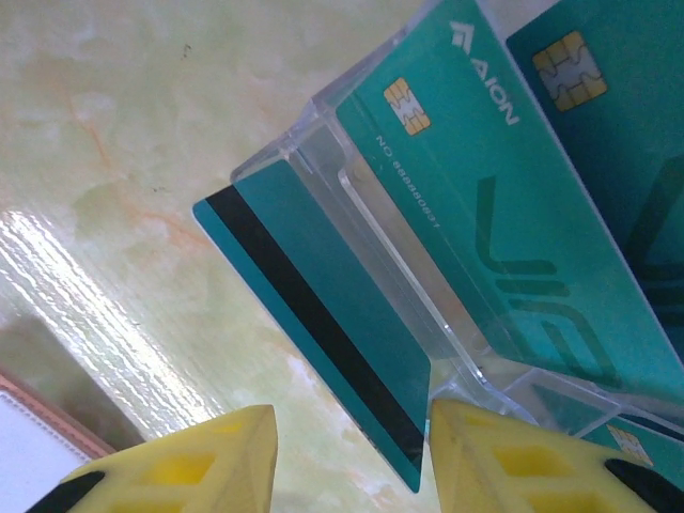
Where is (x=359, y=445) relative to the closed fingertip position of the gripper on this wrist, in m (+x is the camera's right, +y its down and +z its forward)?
(0.004, 0.033, 0.060)

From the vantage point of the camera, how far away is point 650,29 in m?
0.057

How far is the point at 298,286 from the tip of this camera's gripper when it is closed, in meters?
0.033

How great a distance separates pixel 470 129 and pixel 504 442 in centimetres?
5.6

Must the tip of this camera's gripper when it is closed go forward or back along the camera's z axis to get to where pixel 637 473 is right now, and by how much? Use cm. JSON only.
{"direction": "back", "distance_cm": 3.3}

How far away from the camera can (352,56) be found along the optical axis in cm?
13.0

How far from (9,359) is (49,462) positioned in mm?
35

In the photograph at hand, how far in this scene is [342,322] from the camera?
108 millimetres

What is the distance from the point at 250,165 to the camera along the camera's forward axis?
0.132 meters

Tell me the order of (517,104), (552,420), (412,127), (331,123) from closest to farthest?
(517,104), (412,127), (552,420), (331,123)

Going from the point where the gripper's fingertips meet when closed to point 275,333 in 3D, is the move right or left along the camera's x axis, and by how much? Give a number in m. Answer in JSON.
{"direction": "left", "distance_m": 0.026}

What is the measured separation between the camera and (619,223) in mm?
77

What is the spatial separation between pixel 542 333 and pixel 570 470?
0.042 m

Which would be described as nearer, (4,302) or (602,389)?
(602,389)

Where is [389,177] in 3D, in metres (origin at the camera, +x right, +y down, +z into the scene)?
(0.011, -0.020, 0.106)

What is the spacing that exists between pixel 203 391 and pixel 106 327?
3.8 centimetres

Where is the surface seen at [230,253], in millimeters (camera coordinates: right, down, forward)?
(-23, -1, 85)

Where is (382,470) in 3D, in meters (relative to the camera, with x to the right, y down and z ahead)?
(0.014, 0.080, 0.155)

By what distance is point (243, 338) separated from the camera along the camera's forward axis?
5.55 inches

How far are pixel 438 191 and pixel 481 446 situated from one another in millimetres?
53

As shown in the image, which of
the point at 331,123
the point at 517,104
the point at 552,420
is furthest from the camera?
the point at 331,123

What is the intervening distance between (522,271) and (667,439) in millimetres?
49

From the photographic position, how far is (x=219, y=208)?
0.090 metres

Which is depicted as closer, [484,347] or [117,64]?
[117,64]

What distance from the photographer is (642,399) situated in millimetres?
89

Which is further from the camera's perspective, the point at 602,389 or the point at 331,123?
the point at 331,123

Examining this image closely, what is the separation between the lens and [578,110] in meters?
0.070
